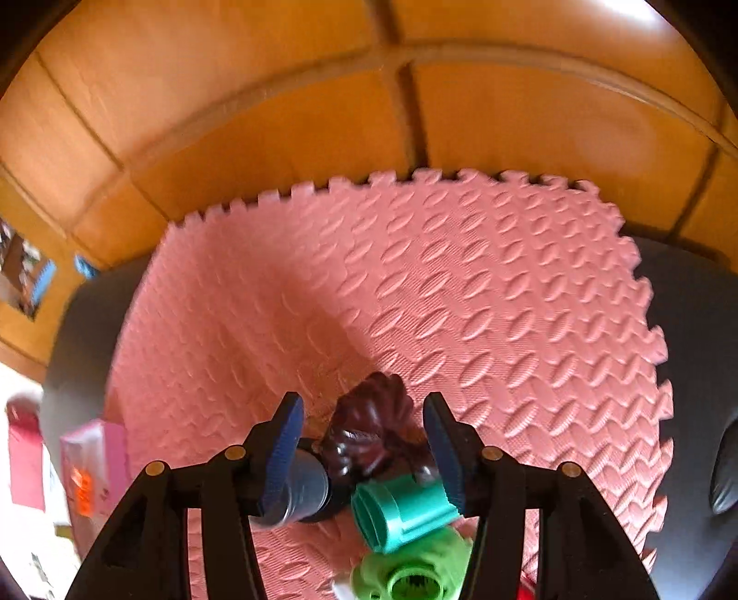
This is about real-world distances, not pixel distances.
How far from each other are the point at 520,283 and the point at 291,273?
18.4 centimetres

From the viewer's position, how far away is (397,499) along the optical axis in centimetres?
10.0

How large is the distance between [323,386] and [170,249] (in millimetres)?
308

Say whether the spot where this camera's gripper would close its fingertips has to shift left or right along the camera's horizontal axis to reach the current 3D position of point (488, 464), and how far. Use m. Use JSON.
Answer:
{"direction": "right", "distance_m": 0.036}

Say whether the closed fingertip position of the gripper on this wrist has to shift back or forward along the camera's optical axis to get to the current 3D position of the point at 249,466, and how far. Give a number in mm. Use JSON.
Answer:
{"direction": "back", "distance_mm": 58}

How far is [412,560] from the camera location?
3.92 inches

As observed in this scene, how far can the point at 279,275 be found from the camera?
239 mm

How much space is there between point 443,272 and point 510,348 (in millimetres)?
73

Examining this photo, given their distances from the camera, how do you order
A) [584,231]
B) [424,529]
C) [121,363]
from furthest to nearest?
[121,363], [584,231], [424,529]

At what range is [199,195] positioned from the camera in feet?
1.006

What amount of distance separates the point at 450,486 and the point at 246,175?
34.2 centimetres

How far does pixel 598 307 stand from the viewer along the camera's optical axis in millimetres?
158

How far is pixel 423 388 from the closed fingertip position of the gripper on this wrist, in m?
0.056

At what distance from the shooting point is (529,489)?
6.3 centimetres

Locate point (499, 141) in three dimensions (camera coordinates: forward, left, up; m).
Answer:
(0.202, -0.127, 0.167)

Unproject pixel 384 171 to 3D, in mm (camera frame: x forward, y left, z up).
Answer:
(263, -22, 155)

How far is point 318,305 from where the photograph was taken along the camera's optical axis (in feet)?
0.707

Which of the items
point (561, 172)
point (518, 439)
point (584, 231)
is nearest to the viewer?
point (518, 439)

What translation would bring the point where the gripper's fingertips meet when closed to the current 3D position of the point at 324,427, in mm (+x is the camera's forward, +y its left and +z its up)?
(46, 26, -32)

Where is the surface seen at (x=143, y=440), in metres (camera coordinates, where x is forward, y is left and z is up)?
(0.203, 0.218, -0.118)

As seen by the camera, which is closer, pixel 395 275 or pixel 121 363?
pixel 395 275

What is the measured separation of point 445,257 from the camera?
0.206 metres

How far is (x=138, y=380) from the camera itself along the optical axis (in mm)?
236

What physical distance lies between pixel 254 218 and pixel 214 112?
132mm

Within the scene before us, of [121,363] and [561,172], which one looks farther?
[121,363]

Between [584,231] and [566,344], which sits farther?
[584,231]

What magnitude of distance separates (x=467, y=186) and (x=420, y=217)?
2.43 inches
